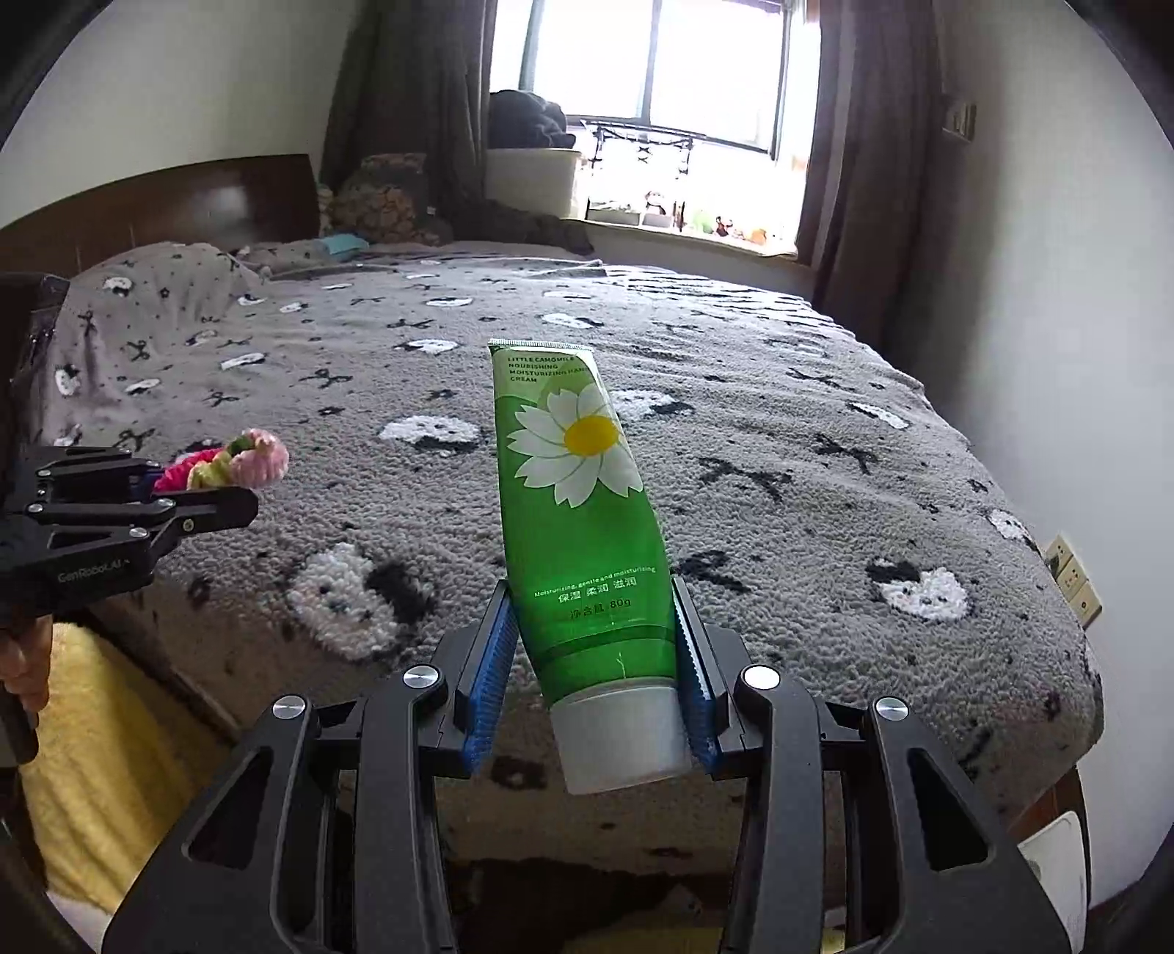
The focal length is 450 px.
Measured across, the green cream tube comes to 4.1cm.
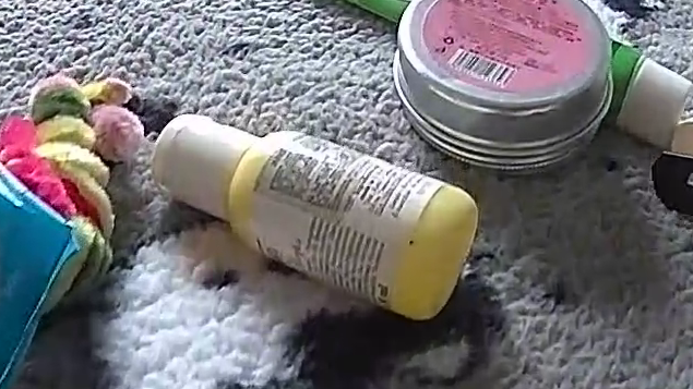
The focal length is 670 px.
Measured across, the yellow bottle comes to 3.1cm.
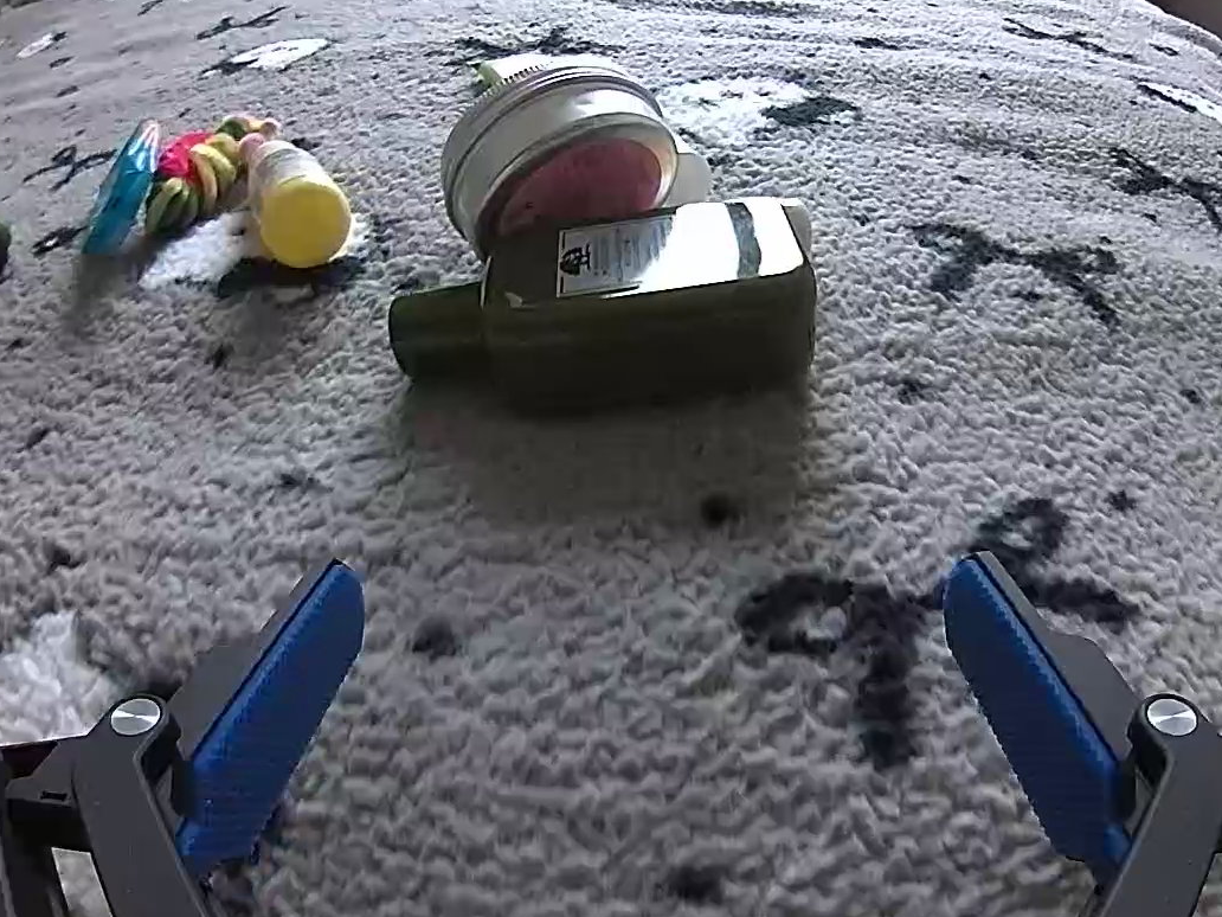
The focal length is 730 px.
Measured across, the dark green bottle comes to 4.7cm.
